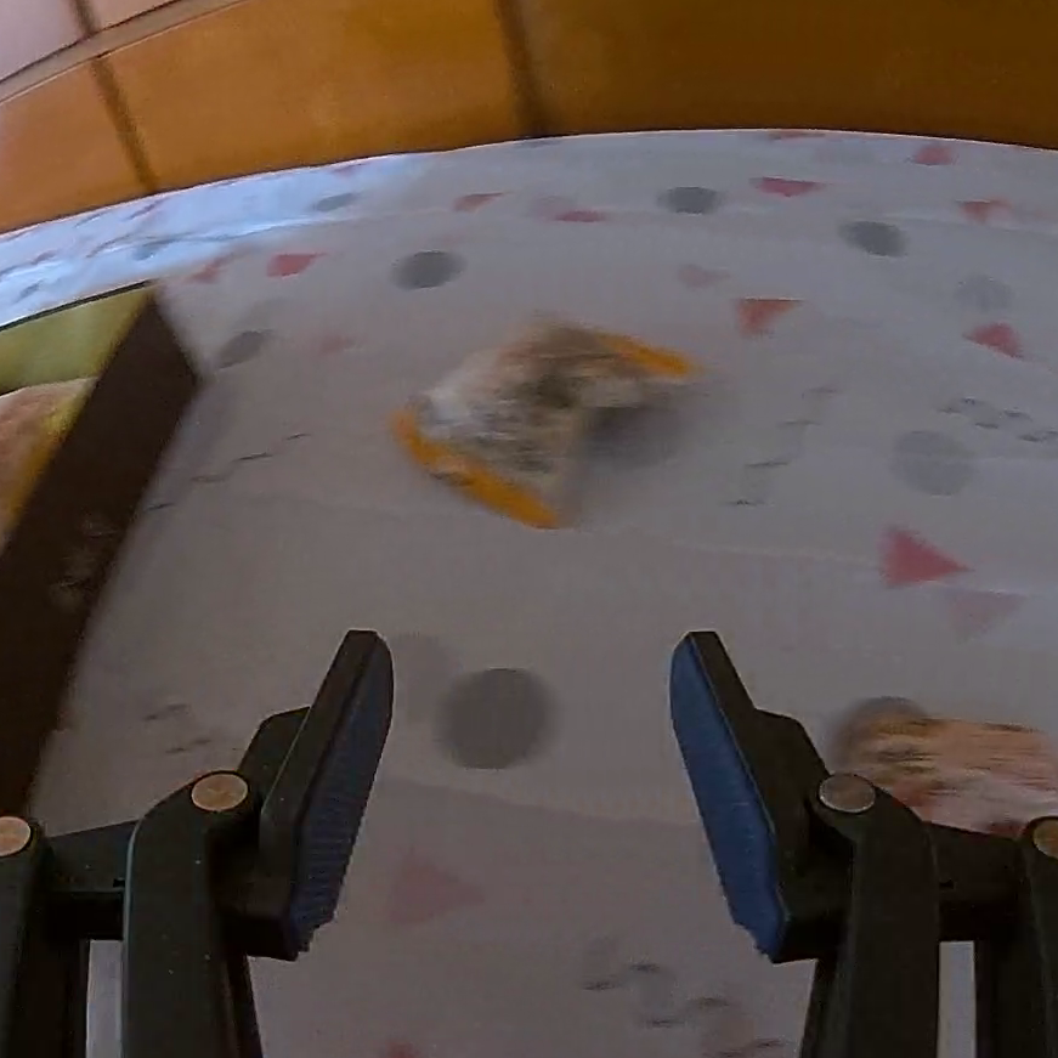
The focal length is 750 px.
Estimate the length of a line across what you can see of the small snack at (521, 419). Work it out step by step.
Real size ≈ 7.2 cm
Opposite edges: (460, 488), (600, 331)
Size in the image = √((600 - 460)² + (488 - 331)²) = 210 px
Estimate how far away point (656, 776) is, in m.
0.168
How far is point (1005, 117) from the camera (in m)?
0.380
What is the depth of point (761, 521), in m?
0.222
